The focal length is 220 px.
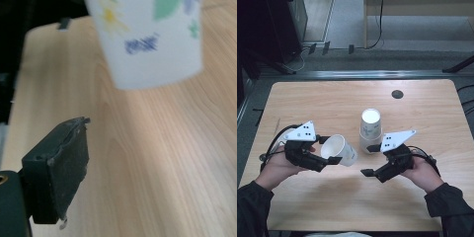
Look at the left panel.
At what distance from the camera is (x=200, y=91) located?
0.265m

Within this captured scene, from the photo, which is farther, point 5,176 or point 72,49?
point 72,49

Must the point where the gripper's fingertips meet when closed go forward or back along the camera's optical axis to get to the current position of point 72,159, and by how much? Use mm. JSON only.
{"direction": "back", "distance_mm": 29}

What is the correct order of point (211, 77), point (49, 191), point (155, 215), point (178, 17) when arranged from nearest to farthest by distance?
point (49, 191), point (178, 17), point (155, 215), point (211, 77)

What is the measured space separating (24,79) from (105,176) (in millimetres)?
220

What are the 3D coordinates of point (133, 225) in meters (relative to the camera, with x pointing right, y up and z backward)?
(0.014, -0.093, -0.185)

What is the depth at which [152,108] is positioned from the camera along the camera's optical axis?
264 mm

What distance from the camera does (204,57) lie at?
30.7 cm

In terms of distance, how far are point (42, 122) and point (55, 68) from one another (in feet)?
0.364

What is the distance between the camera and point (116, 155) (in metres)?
0.232

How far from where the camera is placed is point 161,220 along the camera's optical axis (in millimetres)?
182

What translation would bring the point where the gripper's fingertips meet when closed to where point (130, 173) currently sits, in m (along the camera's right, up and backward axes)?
(-0.011, -0.049, -0.106)

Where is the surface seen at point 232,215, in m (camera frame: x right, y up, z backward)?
(0.097, -0.083, -0.171)

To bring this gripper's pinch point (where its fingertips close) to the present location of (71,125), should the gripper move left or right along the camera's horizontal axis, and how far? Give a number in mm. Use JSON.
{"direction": "left", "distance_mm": 42}

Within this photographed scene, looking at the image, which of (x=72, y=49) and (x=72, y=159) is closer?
(x=72, y=159)

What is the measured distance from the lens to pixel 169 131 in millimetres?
237

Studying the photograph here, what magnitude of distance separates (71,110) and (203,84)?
0.580 feet

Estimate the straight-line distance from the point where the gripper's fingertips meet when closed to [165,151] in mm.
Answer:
119

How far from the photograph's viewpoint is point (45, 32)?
44.2 cm

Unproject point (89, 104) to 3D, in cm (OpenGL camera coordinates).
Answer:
(-3.7, 1.9, -29.0)

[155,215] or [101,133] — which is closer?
[155,215]

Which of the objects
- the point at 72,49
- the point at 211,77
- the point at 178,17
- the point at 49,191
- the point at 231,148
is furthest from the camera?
the point at 72,49

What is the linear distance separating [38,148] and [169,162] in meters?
0.164

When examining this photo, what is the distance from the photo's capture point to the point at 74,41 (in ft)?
1.304

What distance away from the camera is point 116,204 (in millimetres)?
199

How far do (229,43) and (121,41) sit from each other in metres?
0.288

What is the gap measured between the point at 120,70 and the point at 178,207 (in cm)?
13.7
